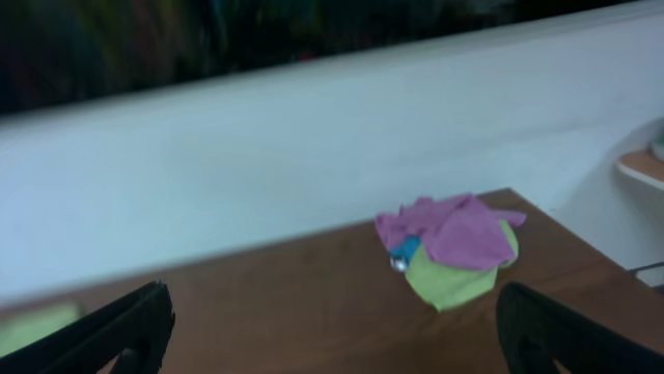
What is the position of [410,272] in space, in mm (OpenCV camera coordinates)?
(154, 164, 636)

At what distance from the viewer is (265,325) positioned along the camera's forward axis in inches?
23.51

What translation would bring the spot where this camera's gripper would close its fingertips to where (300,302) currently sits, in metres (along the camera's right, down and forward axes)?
(-0.053, 0.185, 0.536)

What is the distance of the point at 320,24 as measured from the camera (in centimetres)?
67.0

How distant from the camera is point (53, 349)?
0.062 metres

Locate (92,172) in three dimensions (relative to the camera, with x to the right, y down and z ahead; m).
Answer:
(-0.497, -0.027, 0.702)

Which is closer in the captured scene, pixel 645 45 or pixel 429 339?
pixel 429 339

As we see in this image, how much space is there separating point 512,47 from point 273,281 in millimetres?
704

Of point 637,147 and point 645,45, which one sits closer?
point 645,45

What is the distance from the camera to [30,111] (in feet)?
2.179

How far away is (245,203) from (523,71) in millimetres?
691

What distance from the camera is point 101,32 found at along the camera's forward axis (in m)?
0.624

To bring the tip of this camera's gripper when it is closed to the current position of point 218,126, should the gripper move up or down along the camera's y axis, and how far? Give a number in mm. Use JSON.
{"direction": "up", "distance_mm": 158}

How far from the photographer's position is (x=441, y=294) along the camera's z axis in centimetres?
58.9

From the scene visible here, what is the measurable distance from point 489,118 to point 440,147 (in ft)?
0.418

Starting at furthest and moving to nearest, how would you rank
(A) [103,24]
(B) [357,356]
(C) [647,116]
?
(C) [647,116], (A) [103,24], (B) [357,356]

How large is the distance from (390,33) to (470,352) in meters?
0.603

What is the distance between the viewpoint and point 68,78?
0.649m

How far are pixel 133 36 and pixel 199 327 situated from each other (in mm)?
560

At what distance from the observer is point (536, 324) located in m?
0.075

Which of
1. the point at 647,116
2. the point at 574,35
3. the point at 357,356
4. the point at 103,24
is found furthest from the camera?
the point at 647,116

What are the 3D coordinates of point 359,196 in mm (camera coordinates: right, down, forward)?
(74, 27, 822)

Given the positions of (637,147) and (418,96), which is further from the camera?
(637,147)

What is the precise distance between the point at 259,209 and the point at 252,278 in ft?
0.546

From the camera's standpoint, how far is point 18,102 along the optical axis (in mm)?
653

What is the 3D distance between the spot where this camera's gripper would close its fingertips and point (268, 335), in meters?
0.542

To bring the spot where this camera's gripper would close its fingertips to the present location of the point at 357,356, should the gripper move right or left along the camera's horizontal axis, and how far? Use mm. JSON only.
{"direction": "right", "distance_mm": 44}
